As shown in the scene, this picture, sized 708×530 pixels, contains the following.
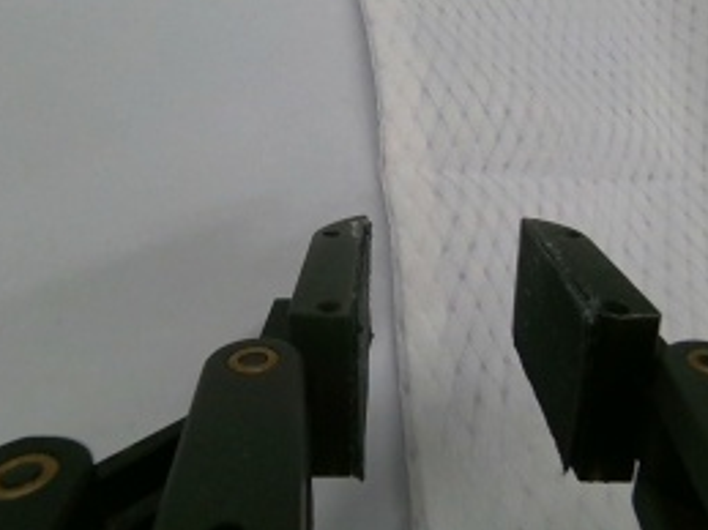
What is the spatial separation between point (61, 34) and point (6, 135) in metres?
0.028

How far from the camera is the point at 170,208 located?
140mm

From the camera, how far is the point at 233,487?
0.056 meters

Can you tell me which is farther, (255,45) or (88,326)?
(255,45)

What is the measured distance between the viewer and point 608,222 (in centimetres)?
18.5

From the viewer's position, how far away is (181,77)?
0.489 feet

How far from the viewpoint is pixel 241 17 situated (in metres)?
0.158

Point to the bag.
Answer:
(657, 137)

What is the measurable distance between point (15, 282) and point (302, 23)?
9.7cm

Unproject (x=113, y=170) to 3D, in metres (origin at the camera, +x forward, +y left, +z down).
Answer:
(0.139, 0.055, -0.022)

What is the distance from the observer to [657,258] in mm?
187

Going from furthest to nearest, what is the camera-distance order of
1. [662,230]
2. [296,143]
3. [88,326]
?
[662,230] > [296,143] > [88,326]

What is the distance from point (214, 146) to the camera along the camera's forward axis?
14.7cm

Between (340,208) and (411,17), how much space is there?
0.226 feet

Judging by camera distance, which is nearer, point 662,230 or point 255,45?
point 255,45

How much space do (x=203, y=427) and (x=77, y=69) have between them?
0.112 metres

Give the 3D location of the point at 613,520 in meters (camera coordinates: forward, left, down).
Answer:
(0.145, -0.065, 0.064)

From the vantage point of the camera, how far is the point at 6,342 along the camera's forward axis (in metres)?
0.124
